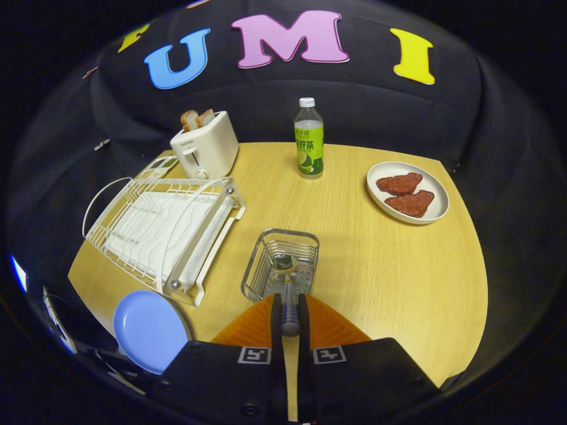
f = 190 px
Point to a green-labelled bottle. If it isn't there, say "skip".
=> [309, 141]
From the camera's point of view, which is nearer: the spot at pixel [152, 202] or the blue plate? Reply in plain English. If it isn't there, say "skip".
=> The nearer one is the blue plate.
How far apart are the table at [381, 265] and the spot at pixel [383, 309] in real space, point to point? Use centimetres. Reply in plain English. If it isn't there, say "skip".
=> About 7.8 cm.
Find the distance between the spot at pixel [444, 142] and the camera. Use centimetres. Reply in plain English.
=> Looks like 47.6 cm.
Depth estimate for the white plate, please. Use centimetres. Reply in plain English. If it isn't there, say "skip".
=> Close to 31.4 cm.
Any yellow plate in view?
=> No.
